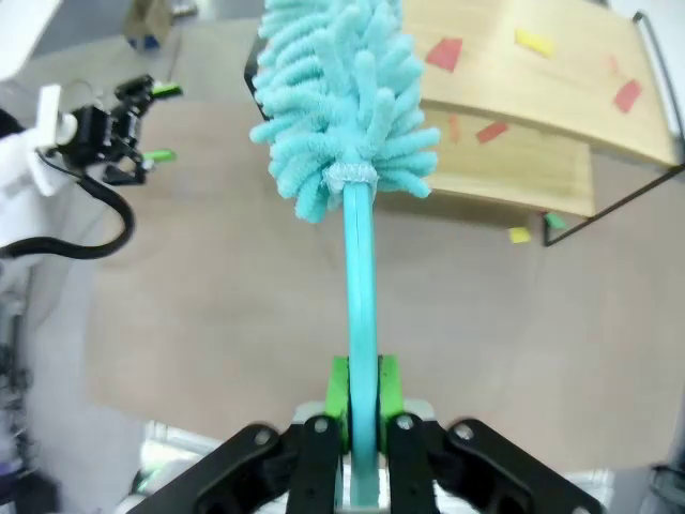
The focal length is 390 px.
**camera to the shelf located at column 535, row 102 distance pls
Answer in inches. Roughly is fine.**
11 in

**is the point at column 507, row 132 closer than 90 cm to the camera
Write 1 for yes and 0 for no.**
1

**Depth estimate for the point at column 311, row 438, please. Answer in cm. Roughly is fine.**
10 cm

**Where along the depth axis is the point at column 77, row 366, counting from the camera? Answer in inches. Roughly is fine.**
58 in

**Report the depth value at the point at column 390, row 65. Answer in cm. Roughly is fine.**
12 cm

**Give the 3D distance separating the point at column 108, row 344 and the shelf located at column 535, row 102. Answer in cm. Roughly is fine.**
72 cm

